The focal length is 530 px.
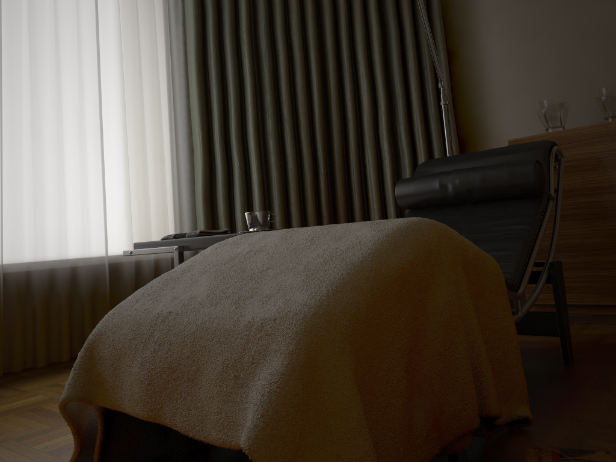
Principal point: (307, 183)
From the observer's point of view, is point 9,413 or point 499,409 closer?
point 499,409

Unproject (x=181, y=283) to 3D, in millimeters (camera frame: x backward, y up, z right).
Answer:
(-1150, -217, -274)

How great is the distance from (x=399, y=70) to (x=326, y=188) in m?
0.81

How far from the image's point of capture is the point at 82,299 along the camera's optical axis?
2.40 m

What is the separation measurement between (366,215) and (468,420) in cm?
210

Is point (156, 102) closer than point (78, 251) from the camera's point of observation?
No

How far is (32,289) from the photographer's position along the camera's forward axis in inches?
88.9

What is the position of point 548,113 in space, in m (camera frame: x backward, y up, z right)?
(-2.64, 0.34, 1.20)

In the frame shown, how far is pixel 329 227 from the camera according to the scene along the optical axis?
1229 mm

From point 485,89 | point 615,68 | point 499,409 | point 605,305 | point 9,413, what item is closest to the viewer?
point 499,409

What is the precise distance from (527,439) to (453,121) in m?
2.14

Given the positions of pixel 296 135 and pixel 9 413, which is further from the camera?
pixel 296 135

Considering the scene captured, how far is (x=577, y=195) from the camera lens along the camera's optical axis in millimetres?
2457

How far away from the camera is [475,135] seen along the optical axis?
3.23 meters

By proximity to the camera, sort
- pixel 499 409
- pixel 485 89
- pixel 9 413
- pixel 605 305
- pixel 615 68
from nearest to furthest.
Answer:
pixel 499 409, pixel 9 413, pixel 605 305, pixel 615 68, pixel 485 89

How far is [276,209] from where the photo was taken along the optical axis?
2901 mm

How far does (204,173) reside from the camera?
2.91 m

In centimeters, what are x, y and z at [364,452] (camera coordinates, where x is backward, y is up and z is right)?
(-76, -39, 8)

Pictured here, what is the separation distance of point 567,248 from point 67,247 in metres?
2.29

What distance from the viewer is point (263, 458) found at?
27.7 inches

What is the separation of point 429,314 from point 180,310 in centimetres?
48

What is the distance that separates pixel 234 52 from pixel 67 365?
70.8 inches

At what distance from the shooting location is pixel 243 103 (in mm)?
3036
